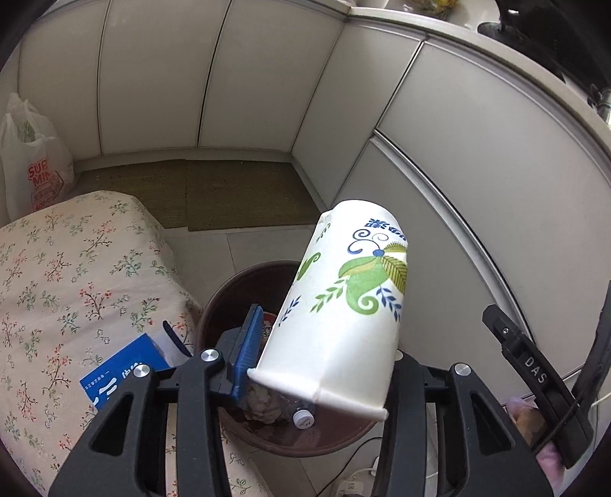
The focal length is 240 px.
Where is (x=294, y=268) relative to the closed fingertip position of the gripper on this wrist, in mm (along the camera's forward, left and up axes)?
(208, 10, 14)

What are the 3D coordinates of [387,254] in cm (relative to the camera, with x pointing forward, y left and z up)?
(8.8, -3.4, 0.0)

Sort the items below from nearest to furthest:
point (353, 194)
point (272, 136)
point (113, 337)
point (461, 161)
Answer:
point (113, 337)
point (461, 161)
point (353, 194)
point (272, 136)

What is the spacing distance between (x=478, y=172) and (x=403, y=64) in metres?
0.343

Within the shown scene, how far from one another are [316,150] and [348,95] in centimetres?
24.5

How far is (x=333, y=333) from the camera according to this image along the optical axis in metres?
0.070

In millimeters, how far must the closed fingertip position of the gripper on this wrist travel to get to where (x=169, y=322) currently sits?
211

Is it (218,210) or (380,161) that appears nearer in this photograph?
(380,161)

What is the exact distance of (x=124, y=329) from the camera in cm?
22.0

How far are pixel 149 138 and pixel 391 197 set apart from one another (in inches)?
33.19

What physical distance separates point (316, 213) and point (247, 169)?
351mm

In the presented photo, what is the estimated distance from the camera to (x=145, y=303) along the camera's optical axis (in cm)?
25.2

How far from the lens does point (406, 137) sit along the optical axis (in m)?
0.469

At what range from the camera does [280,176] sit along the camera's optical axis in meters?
0.980

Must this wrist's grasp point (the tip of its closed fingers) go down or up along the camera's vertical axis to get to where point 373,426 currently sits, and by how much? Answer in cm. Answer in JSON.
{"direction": "down", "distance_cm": 17.5}

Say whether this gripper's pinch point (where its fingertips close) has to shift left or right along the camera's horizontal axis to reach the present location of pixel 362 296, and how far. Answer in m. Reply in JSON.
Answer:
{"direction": "right", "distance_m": 0.021}

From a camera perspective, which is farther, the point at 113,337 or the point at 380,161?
the point at 380,161

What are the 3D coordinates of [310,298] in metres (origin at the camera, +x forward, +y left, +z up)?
(0.083, -0.003, -0.016)

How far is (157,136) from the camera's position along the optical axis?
673 millimetres

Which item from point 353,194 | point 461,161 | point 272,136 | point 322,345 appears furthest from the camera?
point 272,136

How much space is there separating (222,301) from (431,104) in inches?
21.96

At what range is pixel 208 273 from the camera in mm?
597

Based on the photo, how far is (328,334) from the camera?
0.070m

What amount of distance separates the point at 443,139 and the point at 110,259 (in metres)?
0.640

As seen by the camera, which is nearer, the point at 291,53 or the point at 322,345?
the point at 322,345

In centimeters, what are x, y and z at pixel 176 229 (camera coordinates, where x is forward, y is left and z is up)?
(63.8, 37.6, 7.1)

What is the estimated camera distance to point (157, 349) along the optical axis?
193mm
